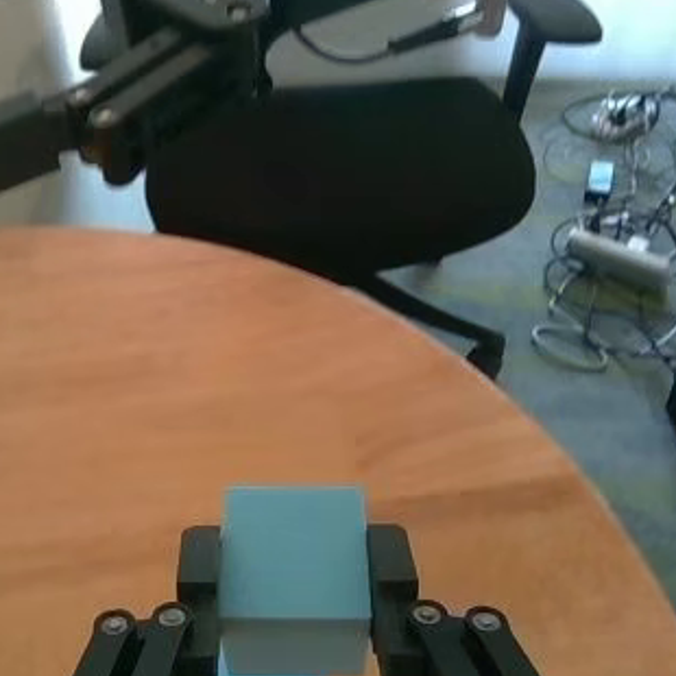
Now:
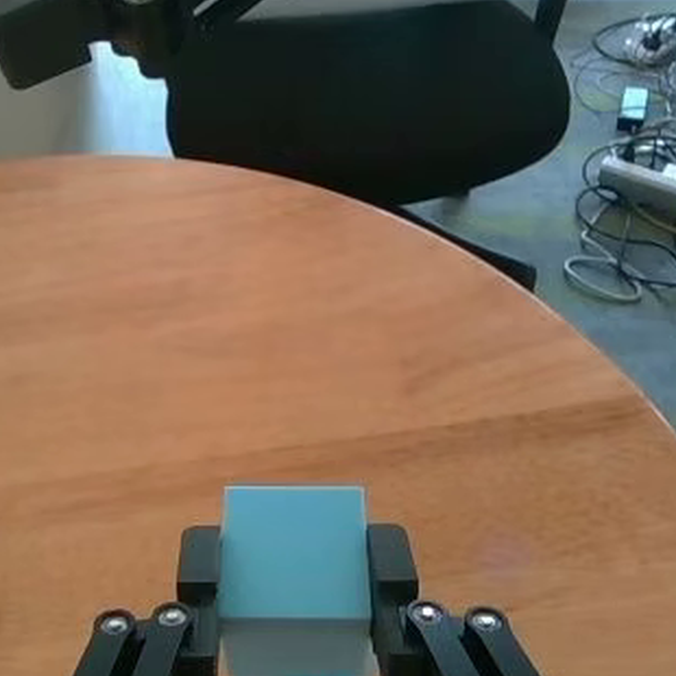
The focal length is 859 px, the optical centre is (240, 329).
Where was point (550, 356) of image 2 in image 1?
[495, 434]
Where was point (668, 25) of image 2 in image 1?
[632, 102]
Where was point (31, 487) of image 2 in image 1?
out of view
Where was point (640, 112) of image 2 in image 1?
[606, 185]
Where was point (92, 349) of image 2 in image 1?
[59, 419]
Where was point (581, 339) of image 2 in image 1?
[525, 418]
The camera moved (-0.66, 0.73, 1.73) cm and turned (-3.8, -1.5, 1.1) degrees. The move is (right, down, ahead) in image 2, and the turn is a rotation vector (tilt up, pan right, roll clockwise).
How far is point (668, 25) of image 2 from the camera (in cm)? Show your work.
In image 1: (632, 102)
Lens distortion: small
Without the rotation = (632, 102) rotated by (3.8, 1.5, -1.1) degrees = (663, 29)
Disparity in x = 663 - 668 = -5 px, too small to triangulate
Estimated depth ≈ 200.6 cm
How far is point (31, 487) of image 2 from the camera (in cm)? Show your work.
In image 1: out of view, so can't triangulate
Estimated depth ≈ 31.6 cm
